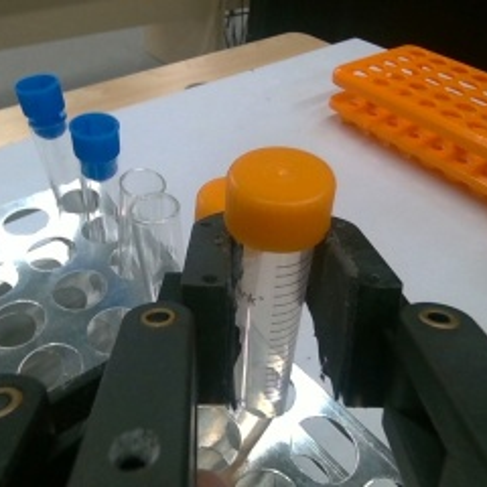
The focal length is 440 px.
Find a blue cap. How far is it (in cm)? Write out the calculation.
Location: (37, 92)
Endpoints: (35, 76), (51, 139)
Span in the image = √((51 − 35)² + (139 − 76)²) = 65 px
Physical span ≈ 2.2 cm
Distance = focal length × physical span / span in the image = 440 × 2.2 / 65 = 14.9 cm
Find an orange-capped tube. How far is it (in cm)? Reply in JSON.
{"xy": [281, 187], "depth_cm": 8.8}
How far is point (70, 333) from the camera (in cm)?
14.3
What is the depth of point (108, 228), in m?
0.18
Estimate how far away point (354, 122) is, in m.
0.41
